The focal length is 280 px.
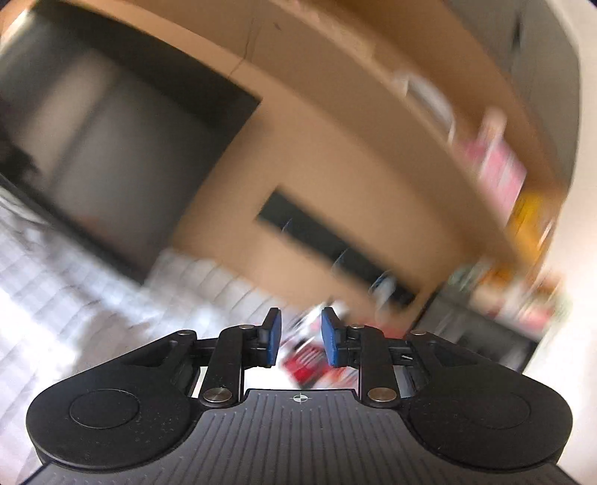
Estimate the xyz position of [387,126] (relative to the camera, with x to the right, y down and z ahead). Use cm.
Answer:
(17.5, -23.8, 49.8)

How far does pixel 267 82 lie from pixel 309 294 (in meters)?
0.524

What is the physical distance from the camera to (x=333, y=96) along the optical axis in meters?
0.511

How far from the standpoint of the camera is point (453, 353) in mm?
75

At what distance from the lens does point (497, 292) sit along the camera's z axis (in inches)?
25.00

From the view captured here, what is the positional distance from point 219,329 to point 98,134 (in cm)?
47.3

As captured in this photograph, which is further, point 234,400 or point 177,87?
point 177,87

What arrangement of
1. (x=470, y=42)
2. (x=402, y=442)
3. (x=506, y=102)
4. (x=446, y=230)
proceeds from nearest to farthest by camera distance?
(x=402, y=442) < (x=470, y=42) < (x=506, y=102) < (x=446, y=230)

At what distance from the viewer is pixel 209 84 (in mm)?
442

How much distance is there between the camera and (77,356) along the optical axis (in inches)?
10.50

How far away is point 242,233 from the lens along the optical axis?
2.032 ft

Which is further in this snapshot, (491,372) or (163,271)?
(163,271)

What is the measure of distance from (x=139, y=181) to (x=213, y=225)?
20.6cm

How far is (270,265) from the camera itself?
0.651m

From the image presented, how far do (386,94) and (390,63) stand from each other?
0.691ft

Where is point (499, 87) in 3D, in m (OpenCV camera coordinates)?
(0.433, -0.345, 0.411)

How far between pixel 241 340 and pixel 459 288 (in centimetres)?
72.5

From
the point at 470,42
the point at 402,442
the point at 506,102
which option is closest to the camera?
the point at 402,442

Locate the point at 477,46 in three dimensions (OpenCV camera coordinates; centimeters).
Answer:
(35.1, -39.3, 35.3)

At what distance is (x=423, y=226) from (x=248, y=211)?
1.598ft

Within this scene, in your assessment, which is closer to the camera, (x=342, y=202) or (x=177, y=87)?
(x=177, y=87)

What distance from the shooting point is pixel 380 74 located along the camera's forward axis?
14.22 inches

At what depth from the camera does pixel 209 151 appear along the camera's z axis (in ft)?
1.522
